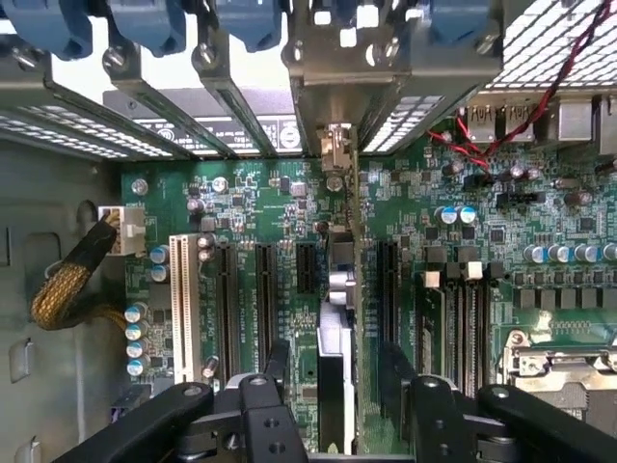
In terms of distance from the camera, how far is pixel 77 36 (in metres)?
0.07

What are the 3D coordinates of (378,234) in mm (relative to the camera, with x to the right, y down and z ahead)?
(35, 0, 193)

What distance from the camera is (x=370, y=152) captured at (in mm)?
180

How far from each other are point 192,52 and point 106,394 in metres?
0.18

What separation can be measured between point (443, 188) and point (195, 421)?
0.502 feet

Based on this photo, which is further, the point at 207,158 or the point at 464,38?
the point at 207,158

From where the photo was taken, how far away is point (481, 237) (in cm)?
19.2

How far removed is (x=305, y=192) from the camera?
19.1 cm

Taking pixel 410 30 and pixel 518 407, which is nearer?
pixel 410 30

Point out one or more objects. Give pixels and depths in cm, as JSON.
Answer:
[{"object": "gpu", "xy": [333, 376], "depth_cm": 12.7}]

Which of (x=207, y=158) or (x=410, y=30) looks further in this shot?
(x=207, y=158)

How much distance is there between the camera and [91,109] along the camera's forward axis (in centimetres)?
10.5

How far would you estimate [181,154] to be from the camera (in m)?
0.18

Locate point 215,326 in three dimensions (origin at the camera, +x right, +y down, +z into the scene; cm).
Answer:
(-4.8, 4.7, 19.6)

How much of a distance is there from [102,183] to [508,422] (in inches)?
7.66

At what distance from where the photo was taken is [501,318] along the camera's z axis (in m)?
0.20

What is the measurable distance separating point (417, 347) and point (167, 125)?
0.16 metres

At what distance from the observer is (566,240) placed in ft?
0.63
